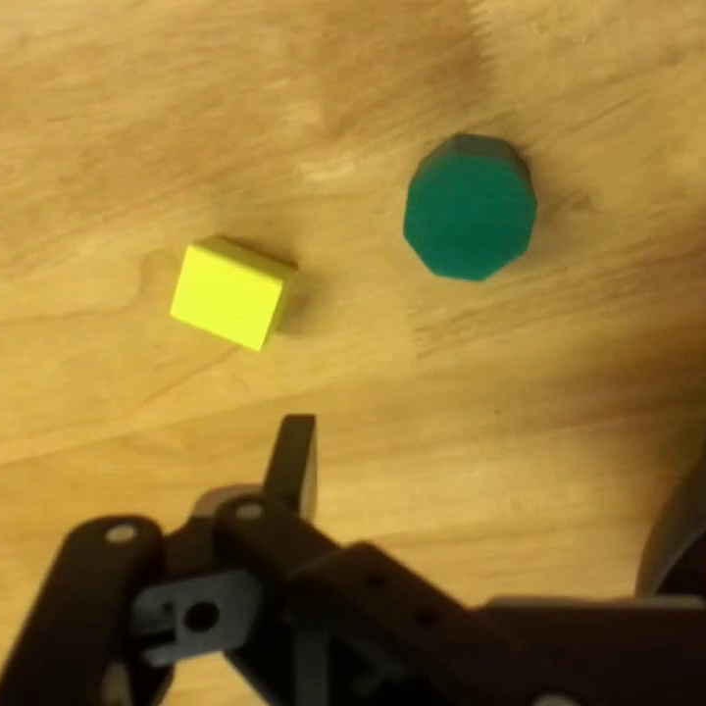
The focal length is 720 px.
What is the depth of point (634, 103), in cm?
22.5
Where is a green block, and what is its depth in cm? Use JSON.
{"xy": [470, 218], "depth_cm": 20.9}
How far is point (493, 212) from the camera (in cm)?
20.7
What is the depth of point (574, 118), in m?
0.229
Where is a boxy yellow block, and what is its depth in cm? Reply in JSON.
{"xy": [229, 295], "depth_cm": 24.3}
